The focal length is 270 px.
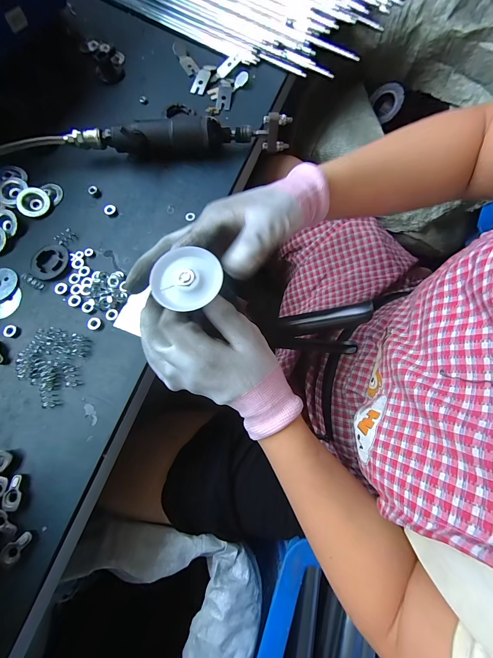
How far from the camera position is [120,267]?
1.077 ft

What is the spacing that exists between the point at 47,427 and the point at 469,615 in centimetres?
35.7

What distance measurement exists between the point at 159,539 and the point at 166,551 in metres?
0.017

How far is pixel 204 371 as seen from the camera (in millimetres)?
211

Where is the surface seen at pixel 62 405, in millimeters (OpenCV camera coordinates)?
(-191, 80, 283)

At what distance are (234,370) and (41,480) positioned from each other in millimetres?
224

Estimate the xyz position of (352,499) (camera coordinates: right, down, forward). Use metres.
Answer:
(0.091, 0.146, 0.234)

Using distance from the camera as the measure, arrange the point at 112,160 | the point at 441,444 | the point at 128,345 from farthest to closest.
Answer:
the point at 112,160 > the point at 128,345 > the point at 441,444

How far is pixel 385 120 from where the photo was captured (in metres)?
0.514

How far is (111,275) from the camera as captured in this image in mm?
313

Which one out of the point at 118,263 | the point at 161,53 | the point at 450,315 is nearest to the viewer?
the point at 450,315

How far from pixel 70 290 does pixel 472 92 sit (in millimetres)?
691

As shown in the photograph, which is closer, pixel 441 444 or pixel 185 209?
pixel 441 444

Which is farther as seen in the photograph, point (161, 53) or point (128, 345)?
point (161, 53)

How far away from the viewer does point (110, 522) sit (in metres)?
0.362

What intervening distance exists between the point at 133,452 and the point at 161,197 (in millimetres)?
337

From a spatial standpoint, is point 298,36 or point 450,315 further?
point 298,36

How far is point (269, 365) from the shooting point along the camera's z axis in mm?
228

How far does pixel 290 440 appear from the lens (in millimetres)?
235

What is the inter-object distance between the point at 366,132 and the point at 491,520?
1.823 feet

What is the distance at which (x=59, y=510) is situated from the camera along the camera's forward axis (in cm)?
25.4

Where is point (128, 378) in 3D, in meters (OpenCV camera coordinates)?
(-0.125, 0.052, 0.289)

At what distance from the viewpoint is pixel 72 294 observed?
0.317 metres
